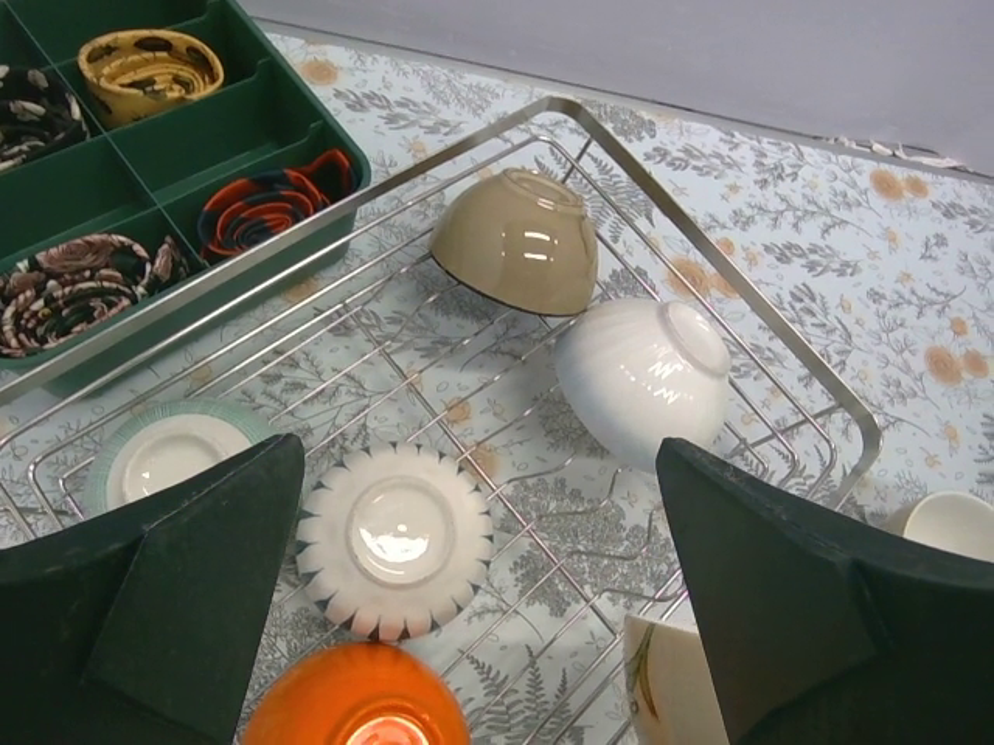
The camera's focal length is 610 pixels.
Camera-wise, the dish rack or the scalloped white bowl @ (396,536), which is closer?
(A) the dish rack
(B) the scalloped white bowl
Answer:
B
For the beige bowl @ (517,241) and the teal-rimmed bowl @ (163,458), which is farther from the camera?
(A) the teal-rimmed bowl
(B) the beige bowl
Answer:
B
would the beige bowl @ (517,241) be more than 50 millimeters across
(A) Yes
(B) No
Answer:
A
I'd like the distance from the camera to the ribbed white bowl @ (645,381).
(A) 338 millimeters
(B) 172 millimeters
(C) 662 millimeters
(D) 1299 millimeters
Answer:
A
